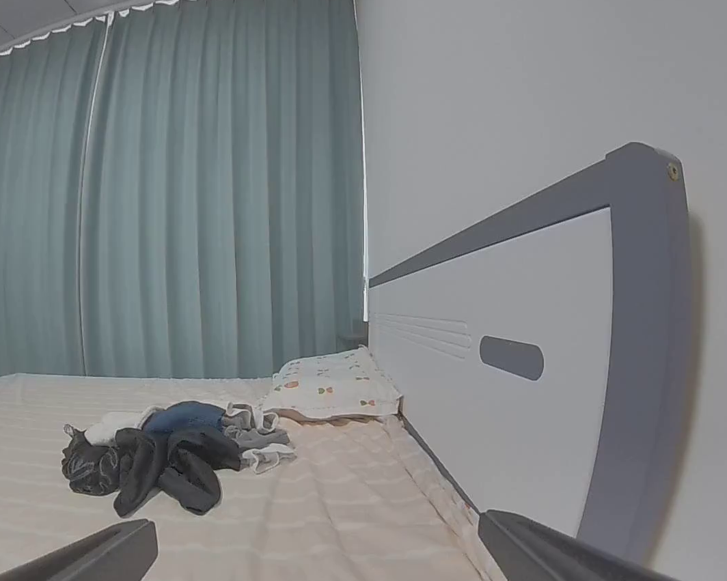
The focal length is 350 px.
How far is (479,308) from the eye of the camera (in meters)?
0.530

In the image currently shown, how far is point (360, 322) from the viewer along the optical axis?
192.9 centimetres

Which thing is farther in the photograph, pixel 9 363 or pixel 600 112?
pixel 9 363

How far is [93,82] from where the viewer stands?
178.7 cm

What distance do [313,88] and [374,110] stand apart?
2.195 feet

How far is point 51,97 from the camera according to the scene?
5.688 feet

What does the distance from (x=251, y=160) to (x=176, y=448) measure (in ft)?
5.719

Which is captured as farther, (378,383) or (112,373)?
(112,373)

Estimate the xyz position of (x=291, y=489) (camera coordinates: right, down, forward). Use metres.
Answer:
(-0.124, 0.359, 0.565)

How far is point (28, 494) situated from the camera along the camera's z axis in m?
0.397

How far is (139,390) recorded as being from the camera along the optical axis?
1.225 m

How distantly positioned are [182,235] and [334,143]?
102.3cm

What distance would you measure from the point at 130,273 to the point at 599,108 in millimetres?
2170

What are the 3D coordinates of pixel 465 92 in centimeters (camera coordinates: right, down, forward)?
(18.4, -34.7, 58.9)

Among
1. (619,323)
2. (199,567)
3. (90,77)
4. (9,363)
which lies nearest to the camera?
(619,323)

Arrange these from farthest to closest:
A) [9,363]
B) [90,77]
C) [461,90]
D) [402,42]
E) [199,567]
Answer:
[90,77] > [9,363] > [402,42] > [461,90] > [199,567]

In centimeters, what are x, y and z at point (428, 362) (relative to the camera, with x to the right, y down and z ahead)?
(14.2, 15.3, 75.9)

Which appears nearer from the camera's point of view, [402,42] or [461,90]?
[461,90]

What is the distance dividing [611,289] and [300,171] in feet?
6.299

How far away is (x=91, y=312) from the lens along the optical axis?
5.703 feet

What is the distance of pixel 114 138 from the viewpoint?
1802 millimetres

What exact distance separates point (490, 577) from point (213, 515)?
1.375 ft

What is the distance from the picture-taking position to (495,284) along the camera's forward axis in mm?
482
